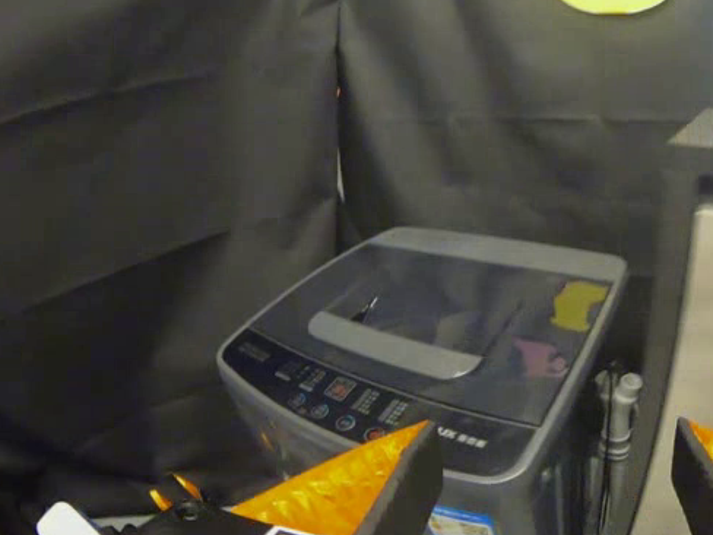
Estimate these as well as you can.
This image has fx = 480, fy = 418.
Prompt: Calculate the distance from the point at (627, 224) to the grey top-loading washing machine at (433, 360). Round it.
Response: about 27 in

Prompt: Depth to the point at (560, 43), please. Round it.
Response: about 33 in

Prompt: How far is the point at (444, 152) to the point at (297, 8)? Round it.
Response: about 20 in

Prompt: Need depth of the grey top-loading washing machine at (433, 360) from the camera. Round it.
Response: about 17 in

